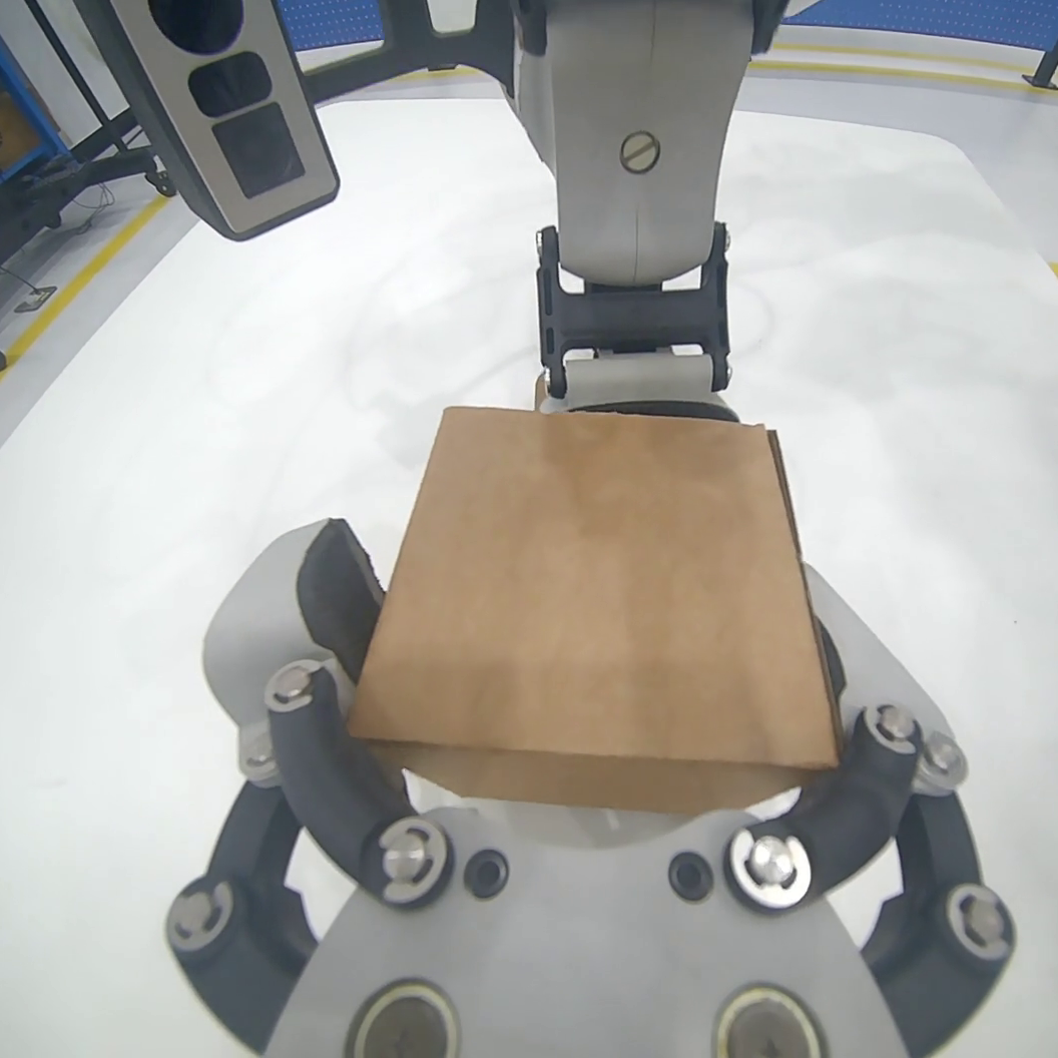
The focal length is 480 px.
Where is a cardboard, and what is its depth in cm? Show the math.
Location: (596, 626)
Opposite edges: (387, 594), (815, 626)
Size in the image = √((815 − 387)² + (626 − 594)²) = 429 px
True size ≈ 8.3 cm
Depth = focal length × true size ÷ size in the image = 480 × 8.3 ÷ 429 = 9.3 cm
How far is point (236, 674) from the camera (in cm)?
8.8
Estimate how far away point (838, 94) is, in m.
1.94
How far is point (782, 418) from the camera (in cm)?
22.7
